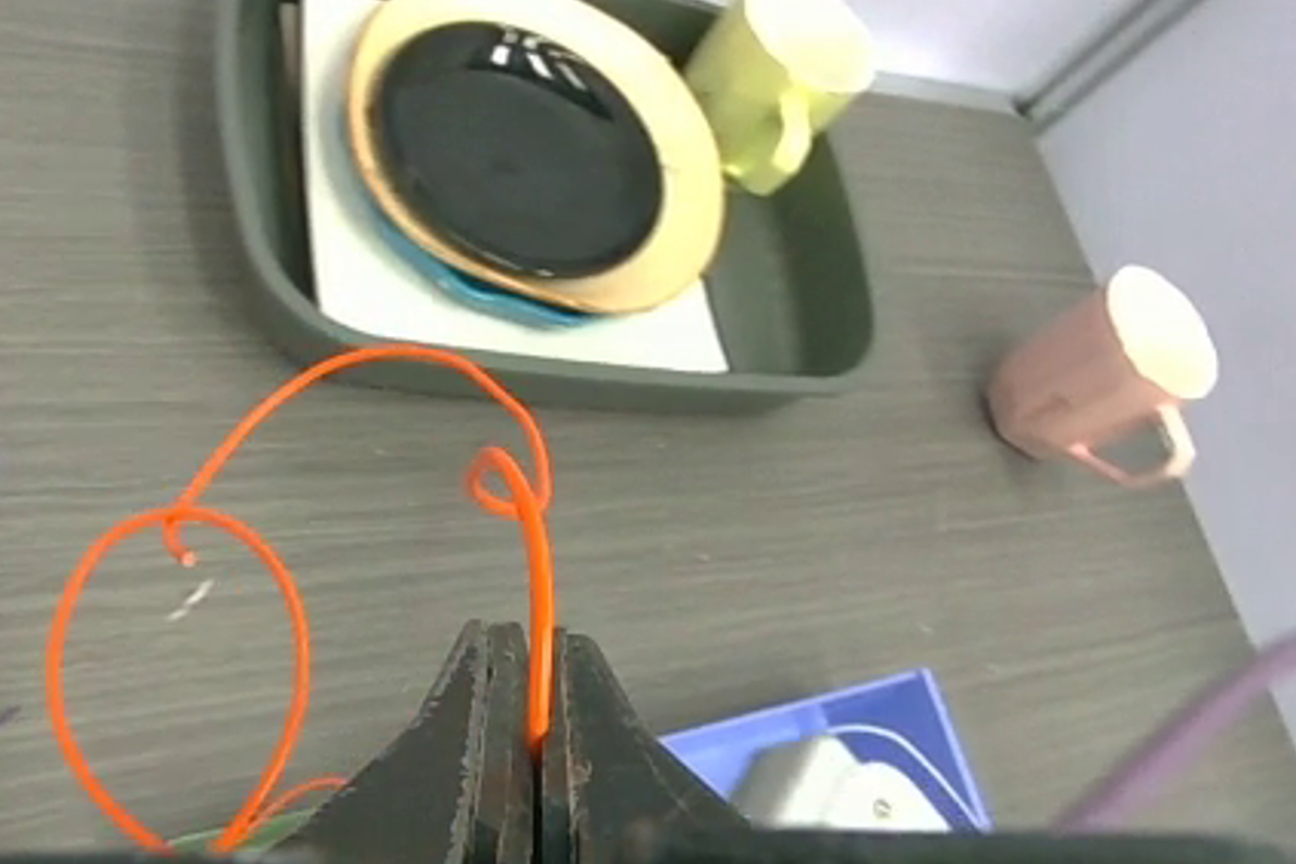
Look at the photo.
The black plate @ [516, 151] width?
15cm
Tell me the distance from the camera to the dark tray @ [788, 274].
70cm
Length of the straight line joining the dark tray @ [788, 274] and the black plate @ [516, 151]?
20cm
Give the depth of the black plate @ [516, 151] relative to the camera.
59cm
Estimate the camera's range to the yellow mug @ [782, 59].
61cm
